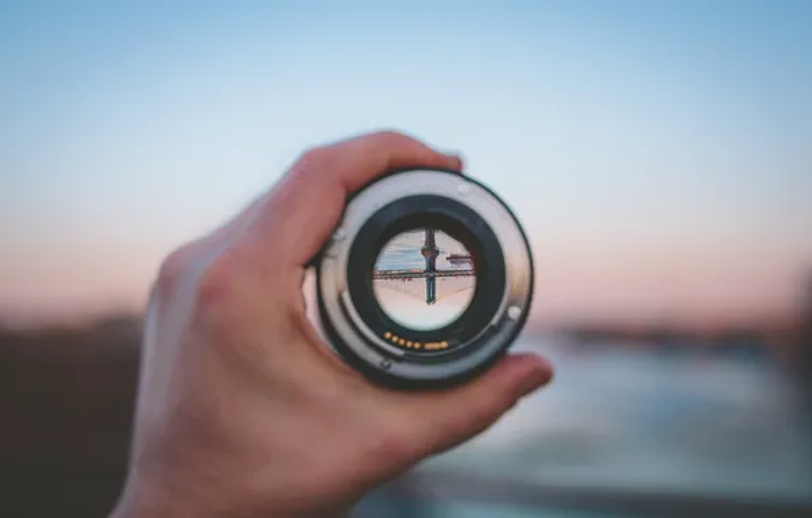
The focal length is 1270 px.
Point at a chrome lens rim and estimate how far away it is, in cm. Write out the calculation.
Pixel: (376, 344)
Edges: (341, 355), (510, 210)
Size in the image = √((510 − 341)² + (355 − 210)²) = 223 px
True size ≈ 6.5 cm
Distance from the camera = focal length × true size / size in the image = 1270 × 6.5 / 223 = 37.0 cm
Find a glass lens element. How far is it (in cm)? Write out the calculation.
Pixel: (424, 278)
Edges: (372, 277), (476, 280)
Size in the image = √((476 − 372)² + (280 − 277)²) = 104 px
True size ≈ 3.1 cm
Distance from the camera = focal length × true size / size in the image = 1270 × 3.1 / 104 = 37.9 cm
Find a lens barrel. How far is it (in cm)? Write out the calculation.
Pixel: (425, 278)
Edges: (363, 371), (485, 188)
Size in the image = √((485 − 363)² + (371 − 188)²) = 220 px
True size ≈ 6.5 cm
Distance from the camera = focal length × true size / size in the image = 1270 × 6.5 / 220 = 37.5 cm
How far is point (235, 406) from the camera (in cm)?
31.9
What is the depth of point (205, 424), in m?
0.32
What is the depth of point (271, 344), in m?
0.32
